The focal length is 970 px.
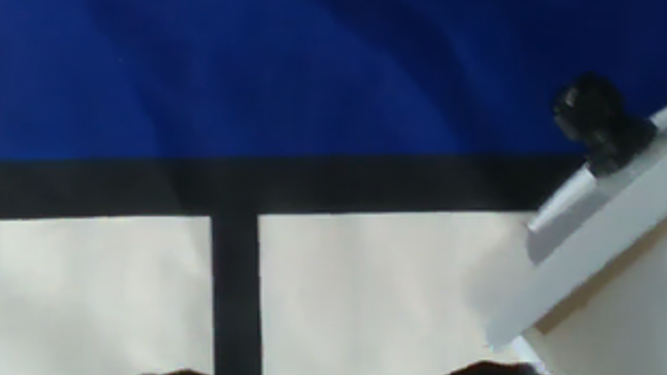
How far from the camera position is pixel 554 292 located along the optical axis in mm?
339

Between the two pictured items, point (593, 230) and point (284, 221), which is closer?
point (593, 230)

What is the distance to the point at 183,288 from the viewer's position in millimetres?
427

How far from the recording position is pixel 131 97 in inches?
16.59

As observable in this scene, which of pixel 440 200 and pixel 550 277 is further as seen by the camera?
pixel 440 200

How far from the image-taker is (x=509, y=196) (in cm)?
42.5

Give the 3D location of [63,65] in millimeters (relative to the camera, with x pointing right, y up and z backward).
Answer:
(-117, 53, -420)

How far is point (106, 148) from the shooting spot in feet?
1.388

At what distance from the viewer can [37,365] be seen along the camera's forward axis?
1.410ft

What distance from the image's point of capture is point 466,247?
42.7cm

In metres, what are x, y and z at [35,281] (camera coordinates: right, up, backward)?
(-0.129, -0.040, -0.427)

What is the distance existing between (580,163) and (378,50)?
102mm

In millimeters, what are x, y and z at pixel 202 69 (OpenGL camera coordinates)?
(-57, 51, -421)

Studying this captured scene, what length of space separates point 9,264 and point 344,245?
0.474 ft

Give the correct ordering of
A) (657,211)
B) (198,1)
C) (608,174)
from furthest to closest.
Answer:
(198,1) > (608,174) > (657,211)

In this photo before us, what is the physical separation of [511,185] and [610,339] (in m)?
0.080

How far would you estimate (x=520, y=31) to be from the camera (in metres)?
0.420

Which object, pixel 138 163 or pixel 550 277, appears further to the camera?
pixel 138 163

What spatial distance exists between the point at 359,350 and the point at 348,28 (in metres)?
0.141

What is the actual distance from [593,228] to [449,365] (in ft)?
0.394

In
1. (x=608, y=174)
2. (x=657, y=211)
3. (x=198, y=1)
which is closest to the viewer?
(x=657, y=211)

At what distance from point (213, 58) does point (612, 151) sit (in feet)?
0.570

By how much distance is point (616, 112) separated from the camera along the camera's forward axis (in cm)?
35.3
